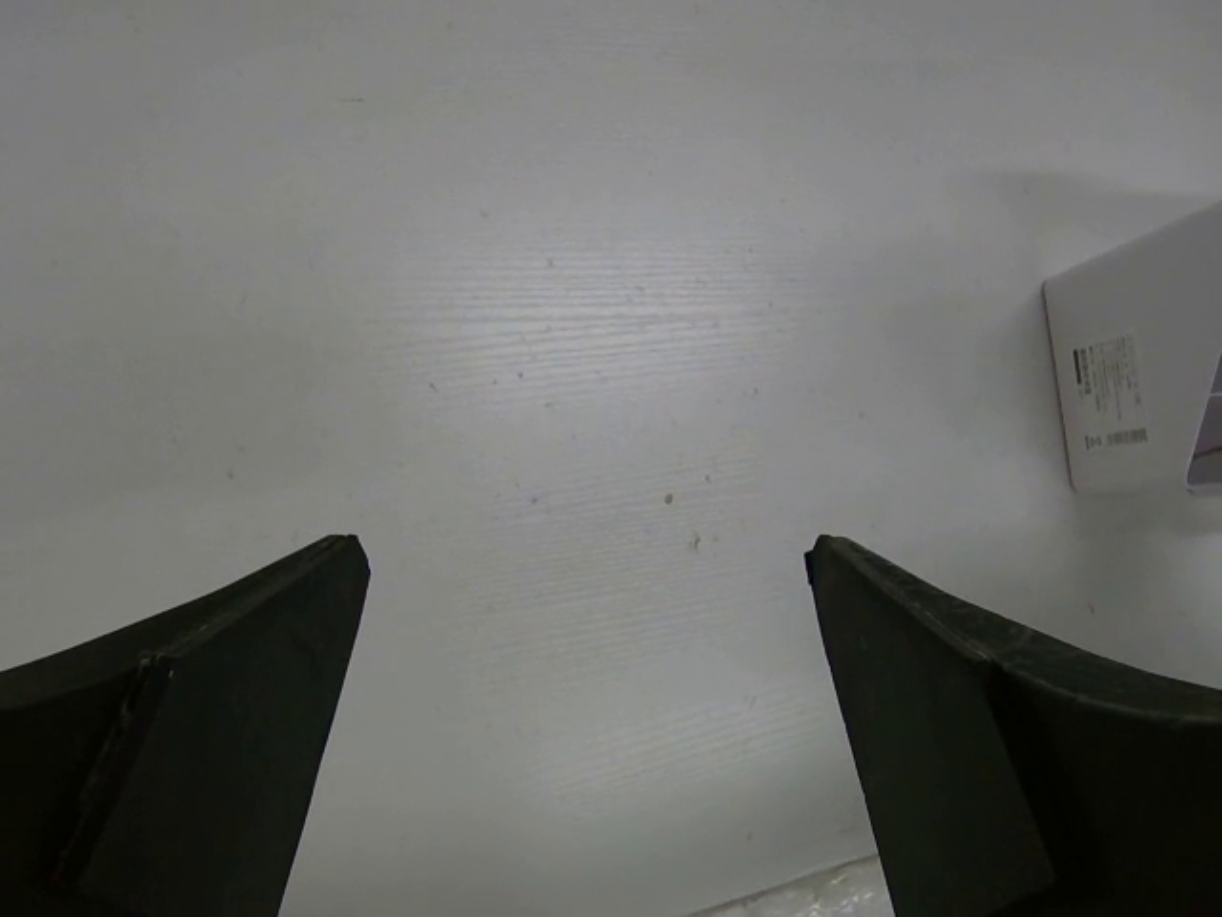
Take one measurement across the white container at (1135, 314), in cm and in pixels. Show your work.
True size ≈ 14.0 cm
Opposite edges: (1133, 243), (1133, 490)
Apparent size = 490 - 243 = 247 px
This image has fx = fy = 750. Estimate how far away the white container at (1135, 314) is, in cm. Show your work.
Distance from the camera = focal length * true size / apparent size = 750 * 14.0 / 247 = 42.5 cm
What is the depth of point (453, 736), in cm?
34.6
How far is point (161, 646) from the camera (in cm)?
8.9
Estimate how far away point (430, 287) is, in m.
0.366
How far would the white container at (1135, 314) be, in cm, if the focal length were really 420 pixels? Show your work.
Distance from the camera = focal length * true size / apparent size = 420 * 14.0 / 247 = 23.8 cm
